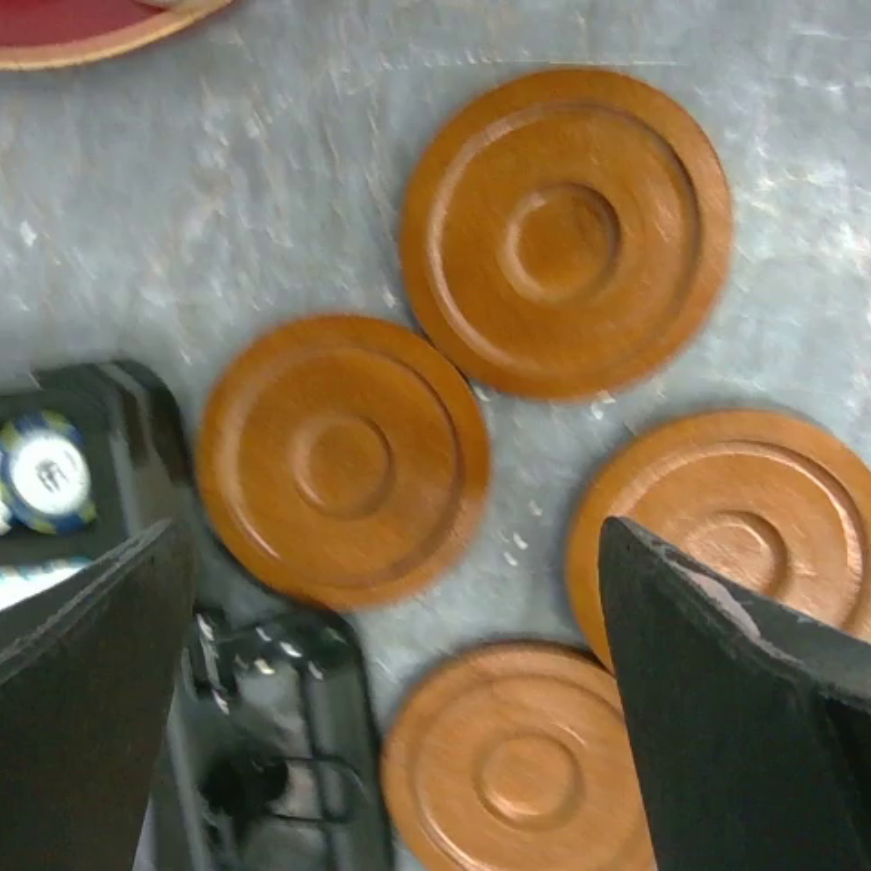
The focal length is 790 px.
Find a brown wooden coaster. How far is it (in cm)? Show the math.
Position in the image: (568, 200)
Edge pixels: (407, 286), (725, 180)
Size in pixels = √((725 - 407)² + (286 - 180)²) = 335 px
Real size ≈ 10.8 cm
Depth = focal length × real size / size in pixels = 790 × 10.8 / 335 = 25.5 cm
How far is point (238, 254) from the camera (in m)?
0.290
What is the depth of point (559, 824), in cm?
29.5
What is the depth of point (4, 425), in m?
0.274
